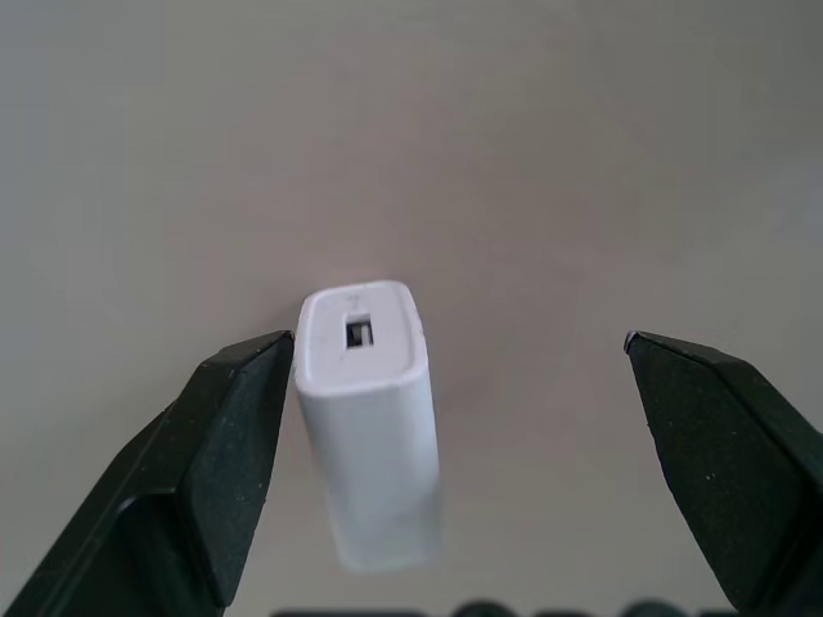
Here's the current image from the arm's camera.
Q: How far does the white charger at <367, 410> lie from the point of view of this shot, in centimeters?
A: 8.8 centimeters.
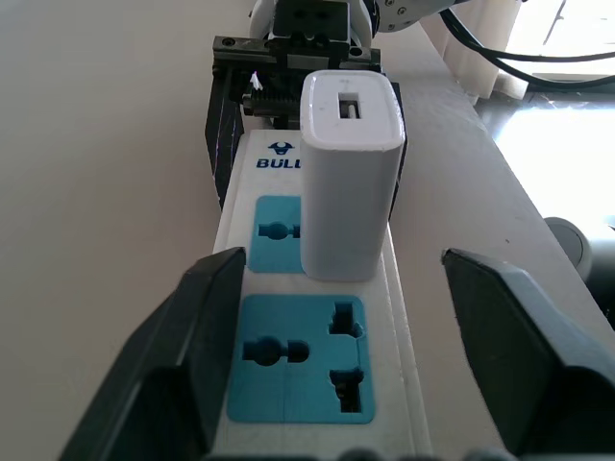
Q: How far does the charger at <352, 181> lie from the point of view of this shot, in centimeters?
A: 8.3 centimeters.
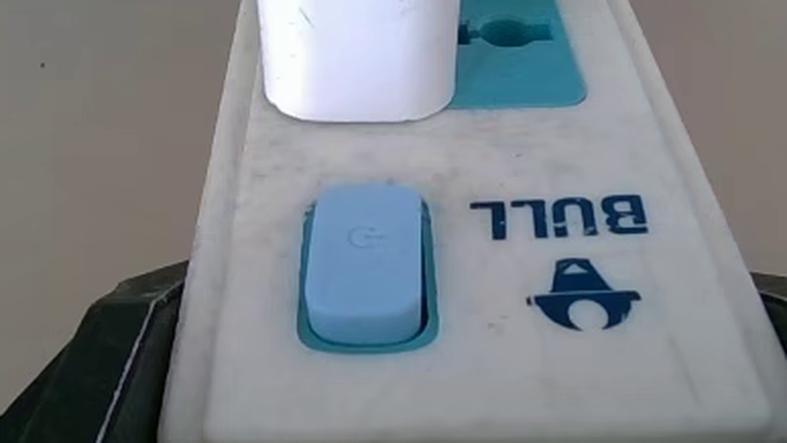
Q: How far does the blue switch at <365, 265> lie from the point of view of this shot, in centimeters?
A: 7.3 centimeters.
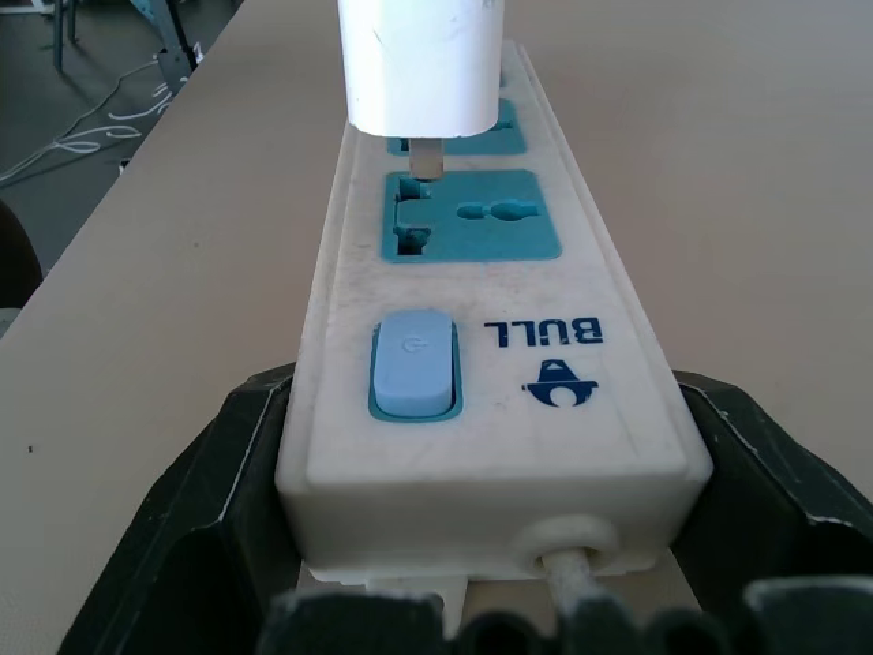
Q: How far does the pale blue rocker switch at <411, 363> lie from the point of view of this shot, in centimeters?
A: 7.4 centimeters.
